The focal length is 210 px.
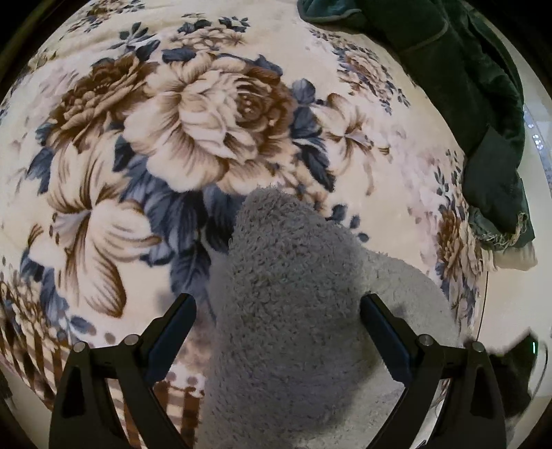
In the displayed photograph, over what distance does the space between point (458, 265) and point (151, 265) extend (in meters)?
0.48

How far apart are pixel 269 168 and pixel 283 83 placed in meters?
0.12

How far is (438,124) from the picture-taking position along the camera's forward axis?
34.8cm

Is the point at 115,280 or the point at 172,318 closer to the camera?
the point at 172,318

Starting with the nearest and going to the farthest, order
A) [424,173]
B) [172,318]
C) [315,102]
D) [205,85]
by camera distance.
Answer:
1. [172,318]
2. [205,85]
3. [315,102]
4. [424,173]

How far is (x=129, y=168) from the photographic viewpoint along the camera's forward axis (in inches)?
5.70

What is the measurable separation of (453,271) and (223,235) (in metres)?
0.39

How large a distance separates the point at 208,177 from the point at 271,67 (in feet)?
0.57

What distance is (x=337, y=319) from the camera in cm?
9.9

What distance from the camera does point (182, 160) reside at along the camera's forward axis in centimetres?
16.3

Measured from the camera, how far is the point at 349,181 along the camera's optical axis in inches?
8.57

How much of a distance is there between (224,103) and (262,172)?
0.09m

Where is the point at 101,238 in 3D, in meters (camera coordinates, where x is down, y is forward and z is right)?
(0.009, 0.129, -0.142)

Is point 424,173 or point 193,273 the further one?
point 424,173

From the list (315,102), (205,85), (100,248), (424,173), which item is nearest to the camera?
(100,248)

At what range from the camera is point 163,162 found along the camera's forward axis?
0.16 m

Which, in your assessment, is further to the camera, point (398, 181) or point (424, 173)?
point (424, 173)

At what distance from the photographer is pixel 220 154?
0.17 m

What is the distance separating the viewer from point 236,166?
0.18m

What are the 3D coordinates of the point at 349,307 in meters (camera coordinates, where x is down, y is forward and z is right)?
(0.044, 0.104, 0.040)

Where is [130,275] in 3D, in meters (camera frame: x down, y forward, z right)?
(0.038, 0.134, -0.115)

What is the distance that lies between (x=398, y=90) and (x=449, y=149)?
0.19 meters

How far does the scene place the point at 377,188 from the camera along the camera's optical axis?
23.1cm
